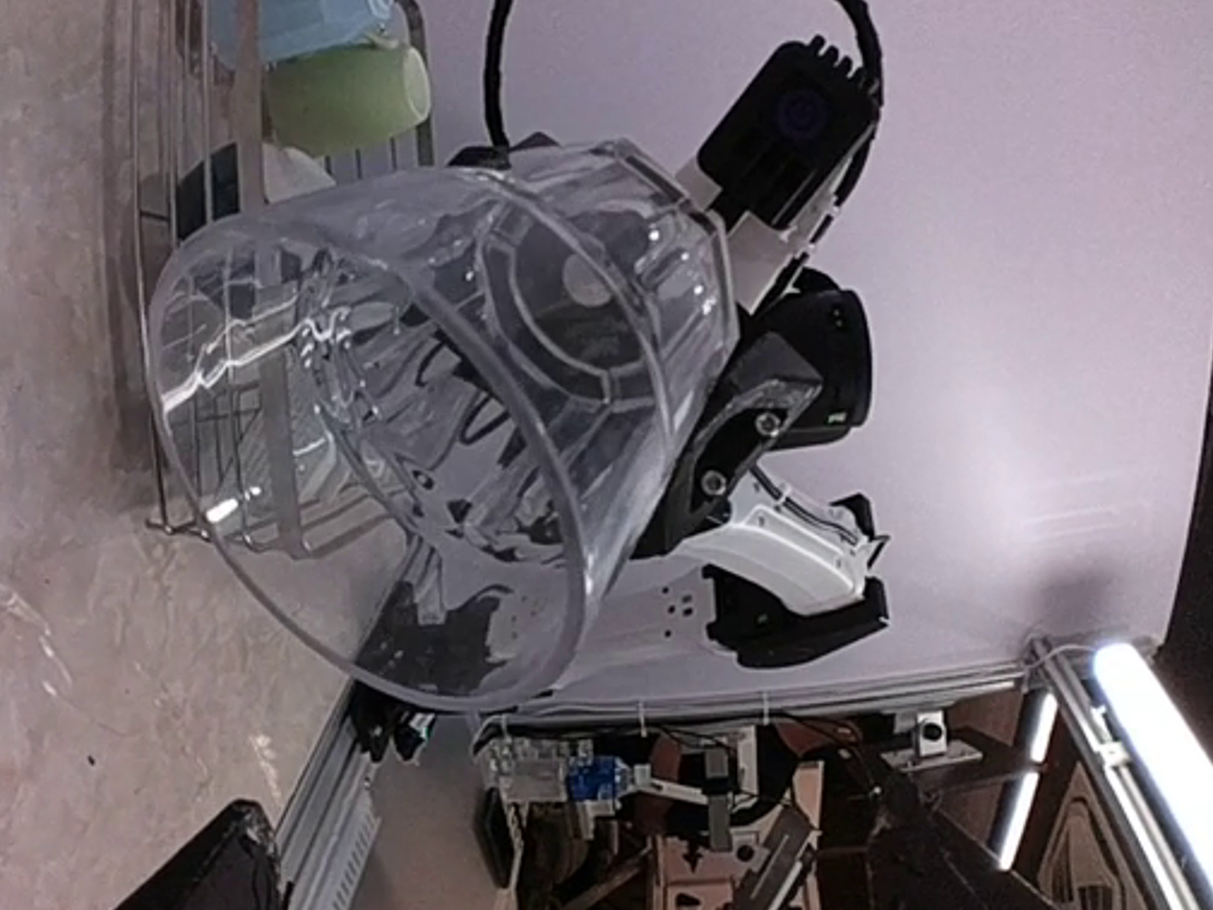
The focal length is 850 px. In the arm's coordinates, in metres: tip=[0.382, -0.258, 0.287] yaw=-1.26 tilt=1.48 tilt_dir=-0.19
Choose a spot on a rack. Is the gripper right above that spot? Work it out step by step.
Rack: at (253, 438)
Going straight down, the gripper lands: left of the image
Gap right in the image ~ -0.002 m
Gap up in the image ~ 0.065 m
Image right, in the arm's axes = (cos(yaw), sin(yaw)) = (cos(-1.26), sin(-1.26)) = (0.306, -0.952)
Image up, in the arm's axes = (-sin(yaw), cos(yaw)) = (0.952, 0.306)
Move = gap right * image right + gap up * image up = -0.002 * (0.306, -0.952) + 0.065 * (0.952, 0.306) = (0.061, 0.022) m
New position = tip + move = (0.382, -0.258) + (0.061, 0.022) = (0.443, -0.236) m
Distance to move = sqrt(0.061**2 + 0.022**2) = 0.065 m
Lined up (within 0.02 m)? 0.065 >= 0.02, so no
